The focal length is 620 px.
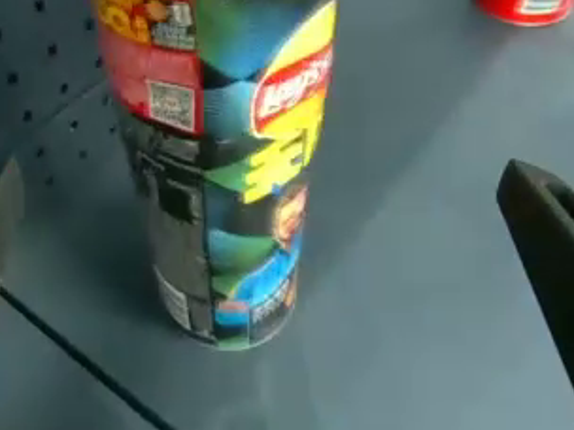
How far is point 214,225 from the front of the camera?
215mm

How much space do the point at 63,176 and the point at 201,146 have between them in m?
0.192

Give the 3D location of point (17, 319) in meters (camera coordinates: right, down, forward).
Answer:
(-0.138, 0.054, 0.305)

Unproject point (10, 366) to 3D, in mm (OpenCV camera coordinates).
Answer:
(-135, 75, 290)

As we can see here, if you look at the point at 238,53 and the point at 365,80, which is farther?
the point at 365,80

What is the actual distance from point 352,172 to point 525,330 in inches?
4.96

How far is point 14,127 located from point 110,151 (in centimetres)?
7.9

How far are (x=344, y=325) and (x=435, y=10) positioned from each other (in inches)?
10.99

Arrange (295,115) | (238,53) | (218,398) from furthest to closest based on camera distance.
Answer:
(218,398), (295,115), (238,53)

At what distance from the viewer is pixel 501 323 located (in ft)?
1.033

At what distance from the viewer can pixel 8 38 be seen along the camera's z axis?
0.271 metres

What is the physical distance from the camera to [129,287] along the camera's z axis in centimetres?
31.9

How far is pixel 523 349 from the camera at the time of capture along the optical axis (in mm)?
307

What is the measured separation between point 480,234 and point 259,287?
0.148 meters

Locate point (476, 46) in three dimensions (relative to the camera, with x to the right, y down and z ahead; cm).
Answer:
(13.2, -11.9, 45.0)

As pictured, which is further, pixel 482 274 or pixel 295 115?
pixel 482 274

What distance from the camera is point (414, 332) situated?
310 millimetres

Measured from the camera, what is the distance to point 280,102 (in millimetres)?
176

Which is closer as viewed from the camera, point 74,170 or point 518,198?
point 518,198

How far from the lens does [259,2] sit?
14.6cm

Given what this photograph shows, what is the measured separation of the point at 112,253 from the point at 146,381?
7.6 centimetres

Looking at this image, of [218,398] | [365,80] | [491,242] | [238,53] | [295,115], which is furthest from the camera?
[365,80]

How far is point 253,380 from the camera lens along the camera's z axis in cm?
29.2
